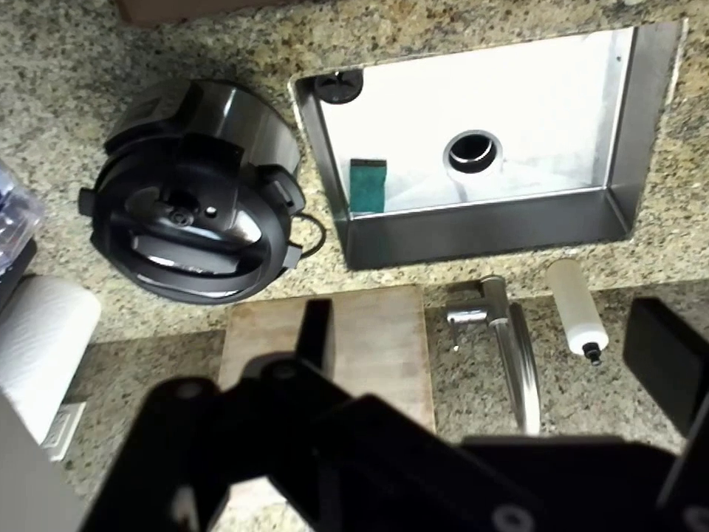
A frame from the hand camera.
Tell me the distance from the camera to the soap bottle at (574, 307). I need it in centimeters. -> 92.5 cm
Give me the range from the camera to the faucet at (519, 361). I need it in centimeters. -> 84.0 cm
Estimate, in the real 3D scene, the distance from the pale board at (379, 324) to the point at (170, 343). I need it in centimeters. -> 45.1 cm
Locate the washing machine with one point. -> I don't see any washing machine in this image.
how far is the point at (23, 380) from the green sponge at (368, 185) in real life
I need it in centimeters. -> 64.5 cm
